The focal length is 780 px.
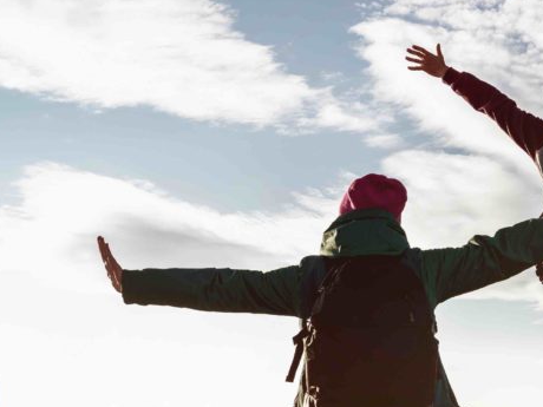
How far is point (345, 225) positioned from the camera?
607 centimetres

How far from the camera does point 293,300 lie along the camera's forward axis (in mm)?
6169

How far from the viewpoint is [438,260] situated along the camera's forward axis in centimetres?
606

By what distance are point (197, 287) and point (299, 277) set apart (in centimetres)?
88

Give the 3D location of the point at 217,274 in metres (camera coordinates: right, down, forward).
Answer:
(-0.41, 0.60, 6.48)

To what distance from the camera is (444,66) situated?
9.42 meters

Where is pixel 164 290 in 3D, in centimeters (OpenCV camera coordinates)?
(-85, 73, 649)

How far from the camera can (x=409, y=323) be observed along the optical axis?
561 centimetres

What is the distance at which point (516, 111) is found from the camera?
8.89 m

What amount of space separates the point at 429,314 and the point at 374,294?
446 millimetres

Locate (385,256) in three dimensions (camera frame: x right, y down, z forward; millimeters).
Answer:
(882, 408, 5822)

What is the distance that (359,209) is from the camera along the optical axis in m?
6.23

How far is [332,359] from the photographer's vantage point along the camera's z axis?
568 centimetres

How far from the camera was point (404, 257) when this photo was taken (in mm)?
5861
